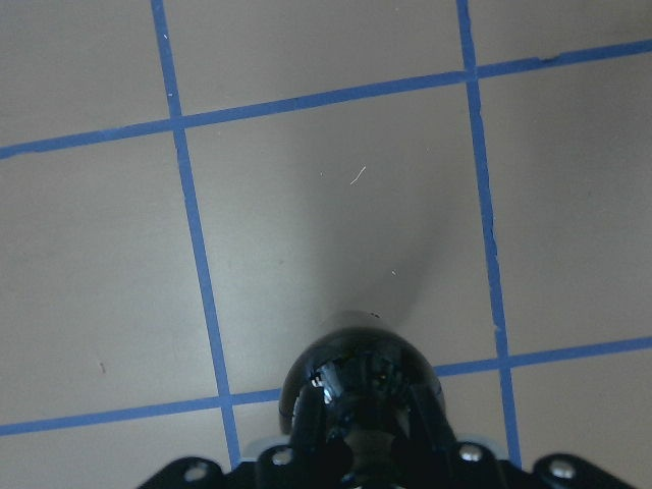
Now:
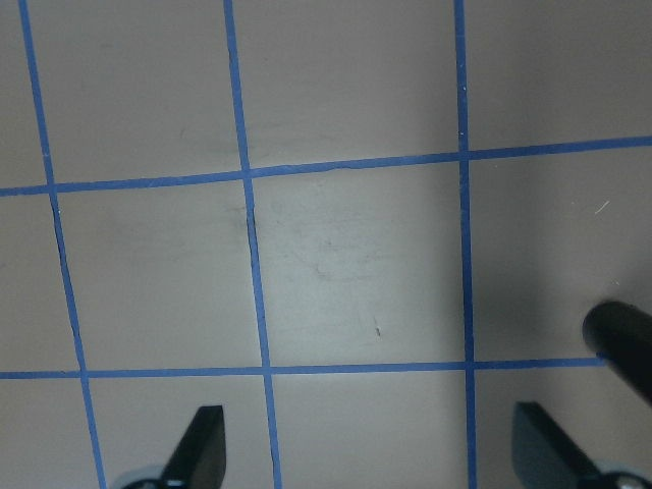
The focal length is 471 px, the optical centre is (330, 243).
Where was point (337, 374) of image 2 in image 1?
[60, 429]
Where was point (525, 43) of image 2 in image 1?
out of view
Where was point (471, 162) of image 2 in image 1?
[188, 131]
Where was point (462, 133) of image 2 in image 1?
[170, 94]
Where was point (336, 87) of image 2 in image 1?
[6, 47]
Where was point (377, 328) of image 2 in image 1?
[102, 362]
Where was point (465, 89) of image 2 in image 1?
[166, 37]
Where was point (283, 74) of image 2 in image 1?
out of view
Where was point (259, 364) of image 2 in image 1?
out of view
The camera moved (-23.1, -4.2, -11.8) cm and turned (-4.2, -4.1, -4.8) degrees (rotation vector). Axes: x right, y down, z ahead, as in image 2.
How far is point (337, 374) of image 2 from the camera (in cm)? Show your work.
In image 1: (60, 429)
Lens distortion: small
Without the rotation = (60, 429) rotated by (4.2, 4.1, 4.8) degrees = (97, 364)
Parallax in x = 97 - 337 = -240 px
Pixels from centre = 97 - 330 = -233 px
Depth = (focal length * move right - pixels from centre * move ahead) / parallax = (471 * (-23.1) - (-233) * (-11.8)) / (-240) = (-10880.1 - 2749.4) / (-240) = -13629.5 / (-240) = 56.8 cm
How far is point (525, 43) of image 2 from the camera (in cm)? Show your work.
In image 1: out of view, so can't triangulate
Depth by eye ~ 47.9 cm
